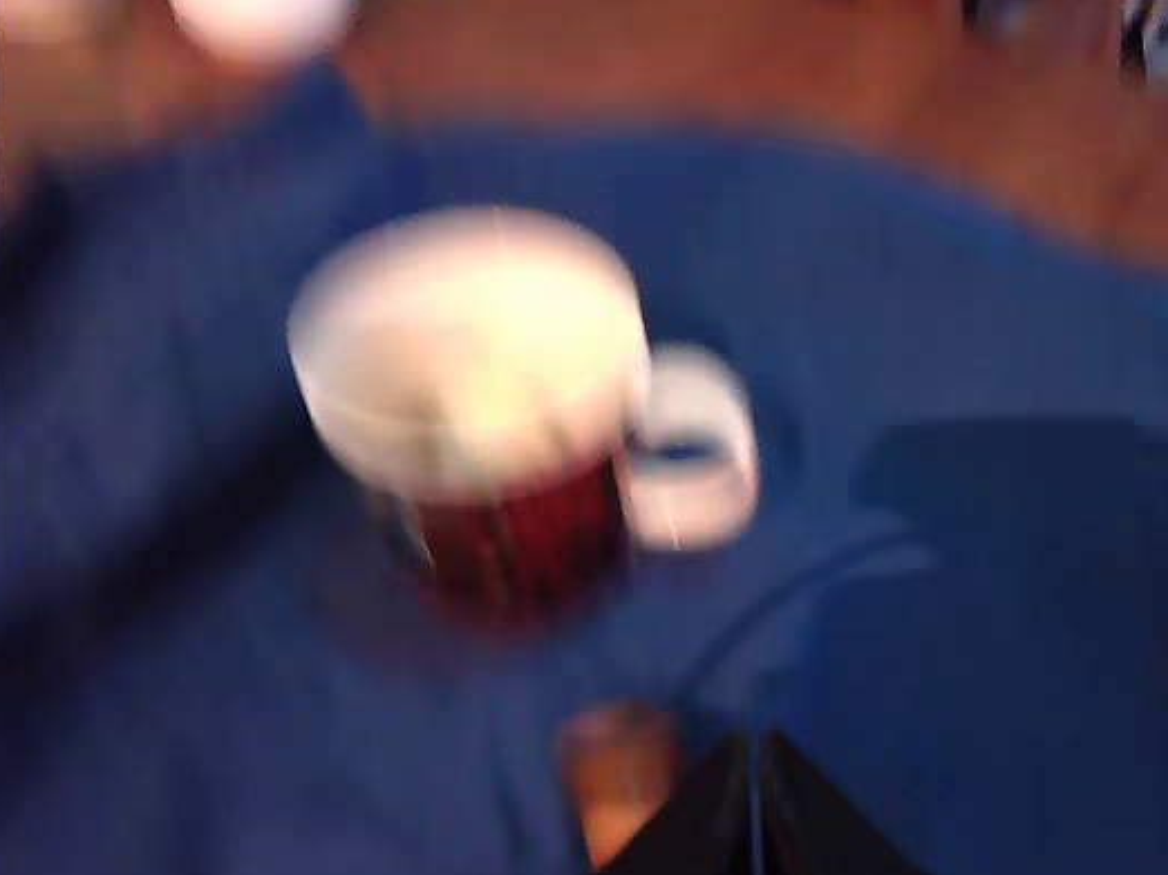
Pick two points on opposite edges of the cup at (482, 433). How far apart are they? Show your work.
Real size ≈ 7.7 cm
Opposite edges: (376, 512), (641, 317)
Size in pixels = sqrt((641 - 376)^2 + (512 - 317)^2) = 329 px
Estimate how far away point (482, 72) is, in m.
0.453
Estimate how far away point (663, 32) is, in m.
0.483
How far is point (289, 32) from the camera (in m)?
0.456
